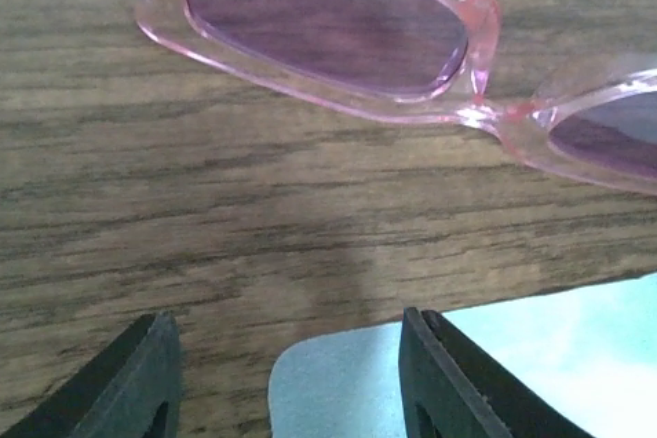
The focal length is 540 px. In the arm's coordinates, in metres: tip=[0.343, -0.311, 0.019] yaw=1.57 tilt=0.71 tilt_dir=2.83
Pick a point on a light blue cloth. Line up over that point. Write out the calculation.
Light blue cloth: at (623, 356)
Where the gripper would land: (278, 337)
Offset right in the picture ≈ 0.080 m
Offset up in the picture ≈ -0.008 m
Picture right, in the arm's axes = (cos(yaw), sin(yaw)) = (cos(1.57), sin(1.57)) = (0.001, 1.000)
Picture up, in the arm's axes = (-sin(yaw), cos(yaw)) = (-1.000, 0.001)
Move = offset right × picture right + offset up × picture up = 0.080 × (0.001, 1.000) + (-0.008) × (-1.000, 0.001) = (0.008, 0.080) m
Goal = tip + move = (0.343, -0.311) + (0.008, 0.080) = (0.351, -0.231) m
Length of the move = √(0.008² + 0.080²) = 0.080 m
Lined up already (within 0.02 m)? 0.080 ≥ 0.02, so no
